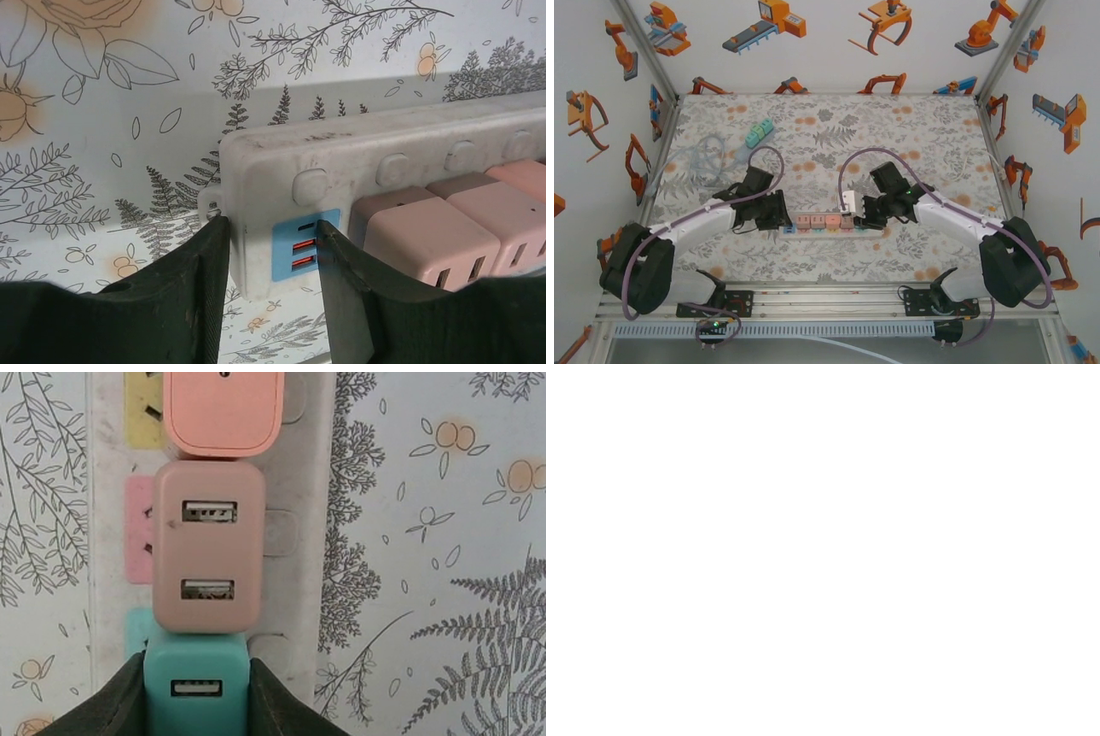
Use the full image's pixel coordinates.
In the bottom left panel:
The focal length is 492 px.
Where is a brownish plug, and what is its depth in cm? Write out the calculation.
Location: (210, 544)
Edges: (205, 633), (210, 461)
Size in the image = sqrt((210 - 205)**2 + (633 - 461)**2) = 172 px
Real size ~ 4.0 cm
Distance from the camera = focal length * real size / size in the image = 492 * 4.0 / 172 = 11.4 cm
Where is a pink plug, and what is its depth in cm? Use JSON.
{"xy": [225, 376], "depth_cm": 10.9}
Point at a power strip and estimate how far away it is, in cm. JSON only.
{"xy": [314, 457], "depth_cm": 15.7}
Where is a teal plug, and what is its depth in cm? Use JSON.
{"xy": [196, 725], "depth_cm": 12.0}
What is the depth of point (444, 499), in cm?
19.6
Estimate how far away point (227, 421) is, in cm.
11.1
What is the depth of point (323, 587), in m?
0.197
